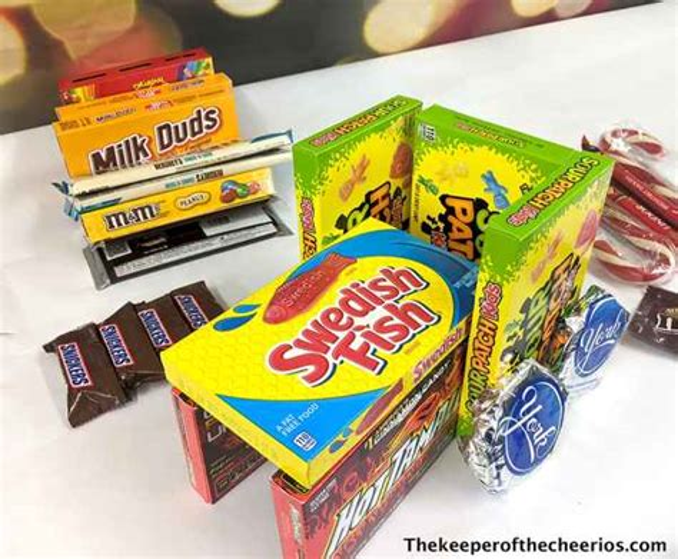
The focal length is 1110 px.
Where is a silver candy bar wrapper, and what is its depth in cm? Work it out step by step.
Position in the image: (180, 243)
Opposite edges: (89, 266), (278, 216)
Span in the image = √((278 - 89)² + (266 - 216)²) = 196 px
Physical span ≈ 14.0 cm
Distance from the camera = focal length × physical span / span in the image = 1110 × 14.0 / 196 = 79.3 cm
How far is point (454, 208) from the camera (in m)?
0.67
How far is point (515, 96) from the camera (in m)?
0.99
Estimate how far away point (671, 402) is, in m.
0.68
